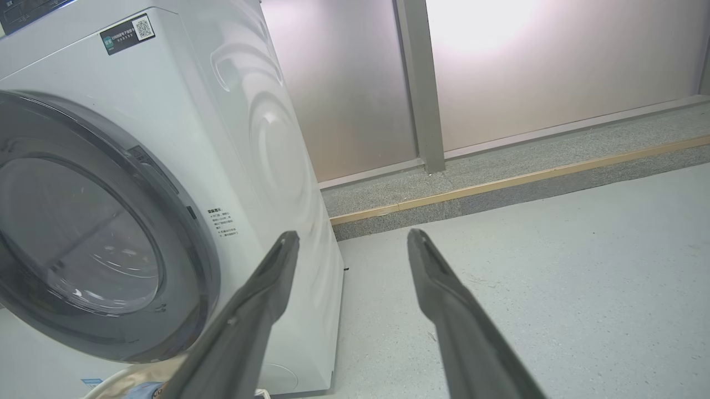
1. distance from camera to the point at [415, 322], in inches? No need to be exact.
28
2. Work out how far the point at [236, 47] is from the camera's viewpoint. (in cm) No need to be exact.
49
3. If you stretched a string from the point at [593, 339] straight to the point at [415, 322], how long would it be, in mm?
385
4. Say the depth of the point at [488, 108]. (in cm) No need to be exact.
129
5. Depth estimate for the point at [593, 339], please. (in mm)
560
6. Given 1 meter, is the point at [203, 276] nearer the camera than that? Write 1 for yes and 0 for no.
1
